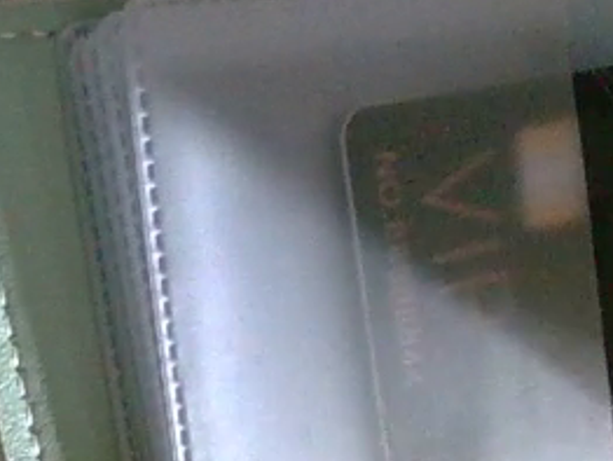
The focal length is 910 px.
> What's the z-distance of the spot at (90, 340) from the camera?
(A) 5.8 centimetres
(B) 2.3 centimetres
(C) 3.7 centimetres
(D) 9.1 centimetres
D
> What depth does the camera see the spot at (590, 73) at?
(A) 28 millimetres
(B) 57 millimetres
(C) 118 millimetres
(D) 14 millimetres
C
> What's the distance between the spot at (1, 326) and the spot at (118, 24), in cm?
3.2 centimetres.
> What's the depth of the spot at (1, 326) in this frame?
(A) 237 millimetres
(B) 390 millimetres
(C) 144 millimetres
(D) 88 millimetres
D
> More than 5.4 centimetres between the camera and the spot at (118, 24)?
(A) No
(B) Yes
B
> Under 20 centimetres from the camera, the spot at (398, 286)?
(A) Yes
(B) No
A
